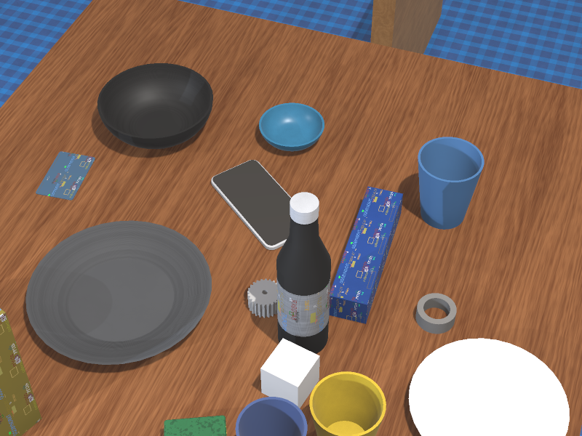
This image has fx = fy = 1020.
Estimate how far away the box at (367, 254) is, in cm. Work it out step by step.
Real size ≈ 5.2 cm
Edge pixels: (345, 248), (385, 260)
Size in pixels = √((385 - 345)² + (260 - 248)²) = 42 px
Depth = focal length · real size / size in pixels = 1020 · 5.2 / 42 = 126.3 cm
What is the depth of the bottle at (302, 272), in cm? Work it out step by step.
Real size ≈ 5.8 cm
Edge pixels: (276, 272), (330, 272)
Size in pixels = 330 - 276 = 54 px
Depth = focal length · real size / size in pixels = 1020 · 5.8 / 54 = 109.6 cm
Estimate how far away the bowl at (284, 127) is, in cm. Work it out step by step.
Real size ≈ 9.2 cm
Edge pixels: (259, 127), (324, 127)
Size in pixels = 324 - 259 = 65 px
Depth = focal length · real size / size in pixels = 1020 · 9.2 / 65 = 144.4 cm
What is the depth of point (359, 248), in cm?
125.6
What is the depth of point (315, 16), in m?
2.901
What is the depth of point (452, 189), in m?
1.260
